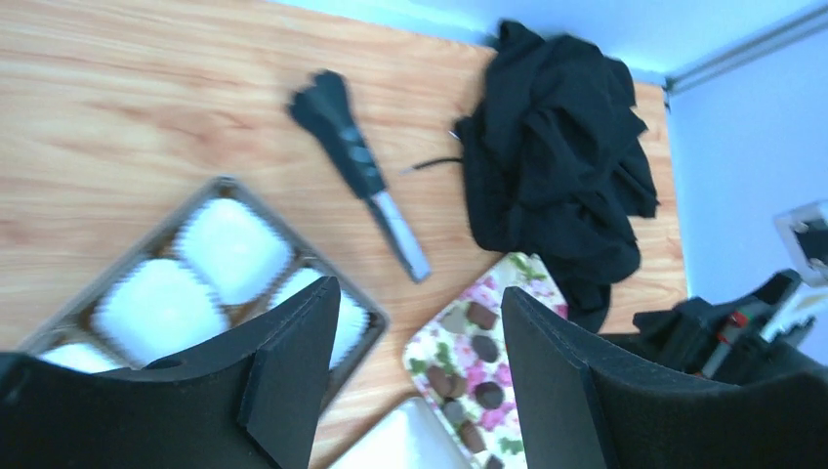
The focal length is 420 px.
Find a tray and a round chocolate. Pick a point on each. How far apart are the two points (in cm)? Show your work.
Tray: pixel (440, 349), depth ≈ 46.3 cm
Round chocolate: pixel (484, 346), depth ≈ 47.9 cm
Difference in the image plane ≈ 5.1 cm
Depth difference = 47.9 - 46.3 = 1.6 cm
Distance = √(difference in the image plane² + depth difference²) = √(5.1² + 1.6²) = 5.3 cm
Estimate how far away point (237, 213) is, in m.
0.379
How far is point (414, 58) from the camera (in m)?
0.498
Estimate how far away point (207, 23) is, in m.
0.402
